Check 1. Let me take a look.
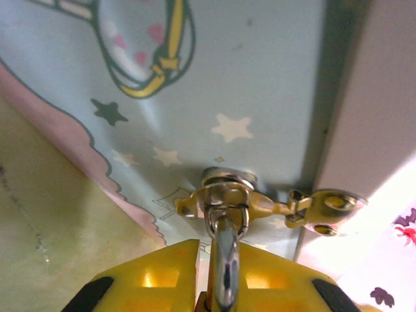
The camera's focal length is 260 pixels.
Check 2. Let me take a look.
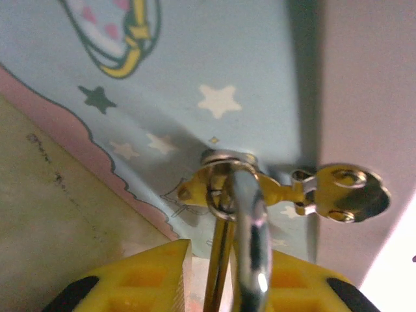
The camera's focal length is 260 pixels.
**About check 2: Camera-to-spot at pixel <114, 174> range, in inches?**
3.0

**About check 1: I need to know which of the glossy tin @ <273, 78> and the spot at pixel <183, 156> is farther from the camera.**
spot at pixel <183, 156>

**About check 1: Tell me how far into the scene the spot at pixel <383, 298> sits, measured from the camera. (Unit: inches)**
20.4

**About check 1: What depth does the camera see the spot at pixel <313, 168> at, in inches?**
2.4

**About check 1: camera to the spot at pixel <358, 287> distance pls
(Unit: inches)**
21.1

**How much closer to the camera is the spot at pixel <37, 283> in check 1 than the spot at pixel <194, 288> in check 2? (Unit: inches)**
2.6

